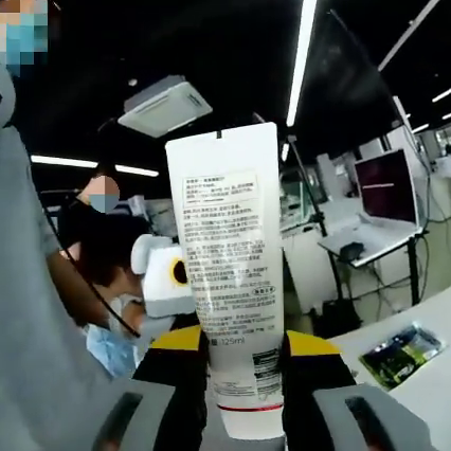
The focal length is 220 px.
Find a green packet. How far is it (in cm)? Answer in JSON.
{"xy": [394, 359], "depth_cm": 28.5}
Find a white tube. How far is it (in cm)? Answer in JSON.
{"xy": [222, 172], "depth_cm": 9.9}
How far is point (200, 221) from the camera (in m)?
0.10
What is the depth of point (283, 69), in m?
2.40
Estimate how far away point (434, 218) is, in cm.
256.6
